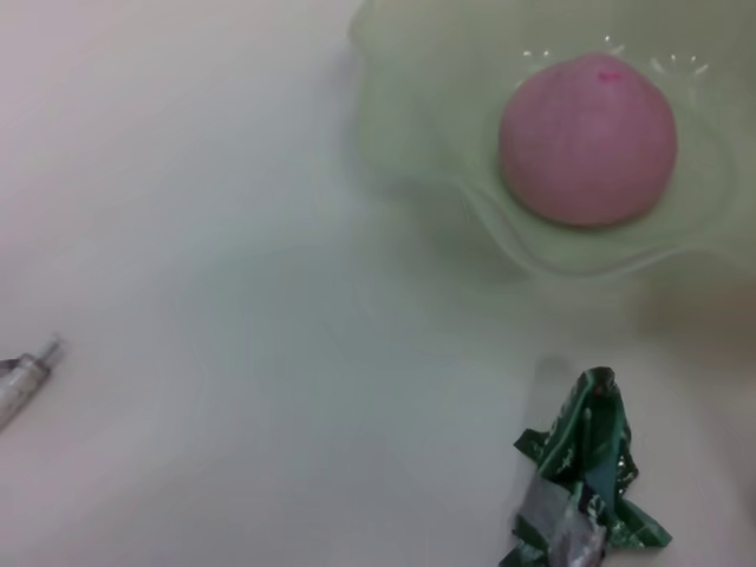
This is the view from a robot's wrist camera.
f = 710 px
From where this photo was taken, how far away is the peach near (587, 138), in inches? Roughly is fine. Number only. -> 10
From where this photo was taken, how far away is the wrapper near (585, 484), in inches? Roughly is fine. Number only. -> 8
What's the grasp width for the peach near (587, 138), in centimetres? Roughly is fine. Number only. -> 6
